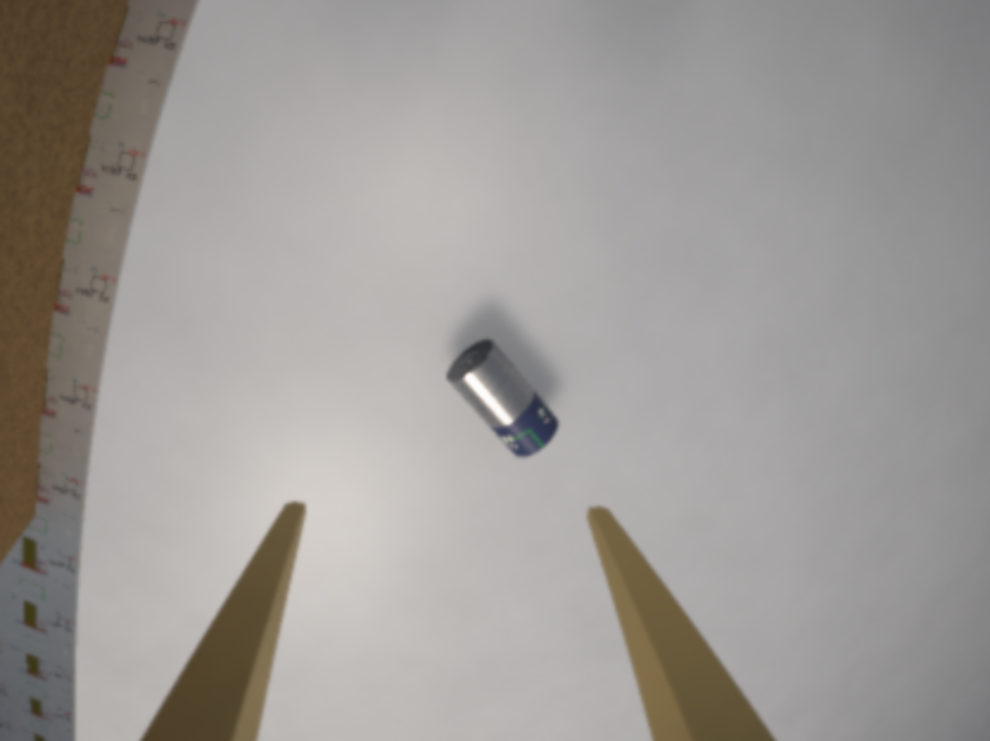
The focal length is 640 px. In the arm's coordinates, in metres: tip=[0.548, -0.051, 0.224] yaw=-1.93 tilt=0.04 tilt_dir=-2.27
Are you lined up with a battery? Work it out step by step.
Battery: at (502, 397)
Going straight down, the gripper lands at: (425, 335)
Offset right in the picture ~ 0.031 m
Offset up in the picture ~ -0.018 m
Picture right, in the arm's axes = (cos(yaw), sin(yaw)) = (cos(-1.93), sin(-1.93)) = (-0.352, -0.936)
Picture up, in the arm's axes = (-sin(yaw), cos(yaw)) = (0.936, -0.352)
Move = offset right * picture right + offset up * picture up = 0.031 * (-0.352, -0.936) + (-0.018) * (0.936, -0.352) = (-0.028, -0.023) m
Target = tip + move = (0.548, -0.051) + (-0.028, -0.023) = (0.520, -0.074) m
Distance to move = sqrt((-0.028)**2 + (-0.023)**2) = 0.036 m
Lined up (within 0.02 m)? 0.036 >= 0.02, so no
